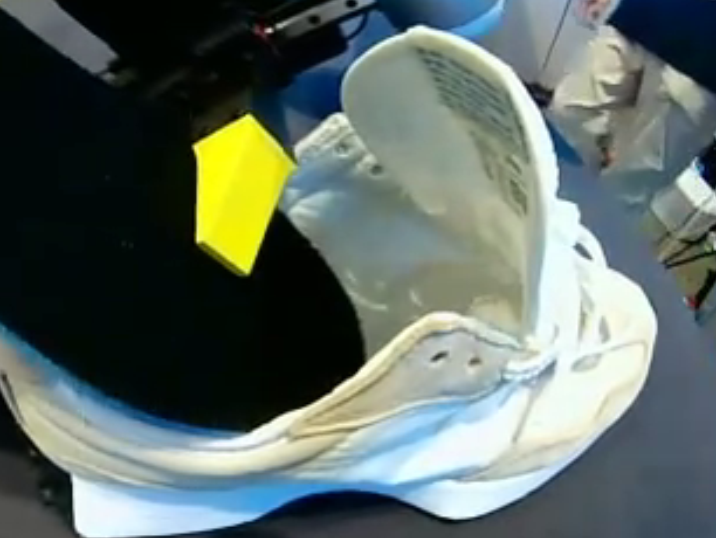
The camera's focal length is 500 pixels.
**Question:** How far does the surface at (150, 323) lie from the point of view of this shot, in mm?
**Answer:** About 101 mm.

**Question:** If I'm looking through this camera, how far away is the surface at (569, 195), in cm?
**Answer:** About 38.7 cm.

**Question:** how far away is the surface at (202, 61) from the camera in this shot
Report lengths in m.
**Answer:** About 0.168 m.

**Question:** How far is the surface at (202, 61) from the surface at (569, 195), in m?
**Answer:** About 0.319 m.

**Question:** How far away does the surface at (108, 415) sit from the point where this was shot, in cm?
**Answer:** About 10.7 cm.

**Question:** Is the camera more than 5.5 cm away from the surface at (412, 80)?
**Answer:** Yes.

